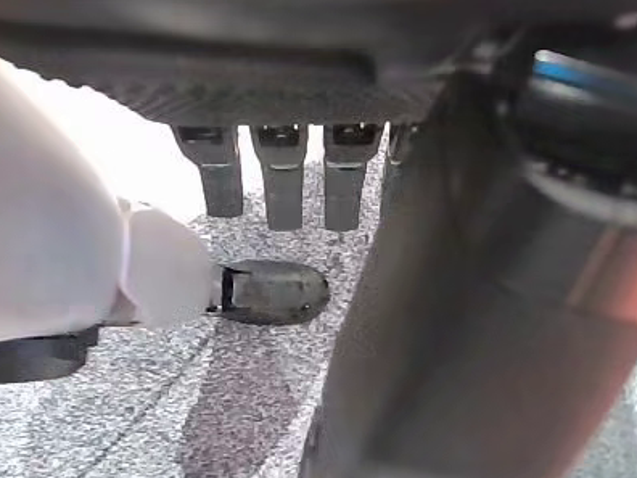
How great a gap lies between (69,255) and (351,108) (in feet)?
0.412

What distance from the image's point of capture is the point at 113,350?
514mm

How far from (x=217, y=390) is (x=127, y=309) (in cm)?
31.0

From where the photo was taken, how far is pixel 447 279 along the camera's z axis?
0.199 ft

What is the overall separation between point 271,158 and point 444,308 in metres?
0.090

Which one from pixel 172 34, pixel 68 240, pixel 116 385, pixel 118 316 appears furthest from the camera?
pixel 116 385

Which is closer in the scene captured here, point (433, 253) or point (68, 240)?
point (433, 253)

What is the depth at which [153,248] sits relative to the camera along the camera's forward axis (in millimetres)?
255

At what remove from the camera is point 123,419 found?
19.90 inches

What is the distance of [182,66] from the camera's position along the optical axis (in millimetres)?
63

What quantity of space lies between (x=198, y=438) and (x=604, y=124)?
0.532 meters

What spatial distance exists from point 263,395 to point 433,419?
48.1 centimetres

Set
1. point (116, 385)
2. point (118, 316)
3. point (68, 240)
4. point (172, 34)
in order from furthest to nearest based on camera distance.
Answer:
point (116, 385) > point (118, 316) > point (68, 240) > point (172, 34)

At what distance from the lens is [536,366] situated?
0.200 feet

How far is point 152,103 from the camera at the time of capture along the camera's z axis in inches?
3.09

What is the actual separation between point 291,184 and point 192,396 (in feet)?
1.298

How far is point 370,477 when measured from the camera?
7.9cm

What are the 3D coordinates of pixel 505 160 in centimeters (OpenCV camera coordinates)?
(2.0, -0.8, 5.4)

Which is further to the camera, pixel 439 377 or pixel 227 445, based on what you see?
pixel 227 445

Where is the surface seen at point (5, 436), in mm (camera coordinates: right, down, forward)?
(-330, 209, 494)

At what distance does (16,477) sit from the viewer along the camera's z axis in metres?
0.490

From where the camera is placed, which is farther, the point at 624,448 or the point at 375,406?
the point at 624,448

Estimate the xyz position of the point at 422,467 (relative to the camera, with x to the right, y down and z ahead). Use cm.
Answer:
(1.6, 3.5, 7.4)
